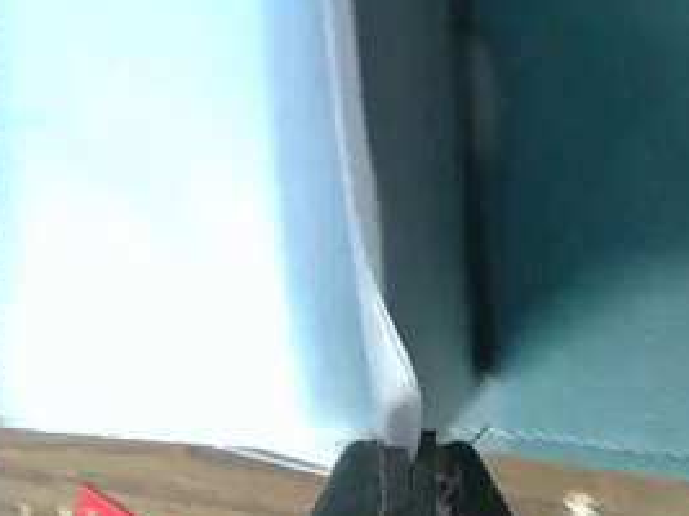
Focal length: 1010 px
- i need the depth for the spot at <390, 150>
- 11.8 cm
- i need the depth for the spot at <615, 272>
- 12.7 cm
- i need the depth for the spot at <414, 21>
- 12.7 cm
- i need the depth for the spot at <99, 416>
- 16.1 cm
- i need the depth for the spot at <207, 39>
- 14.4 cm
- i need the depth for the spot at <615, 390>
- 13.0 cm
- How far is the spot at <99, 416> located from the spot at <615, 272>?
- 8.3 cm
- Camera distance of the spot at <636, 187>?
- 12.4 cm
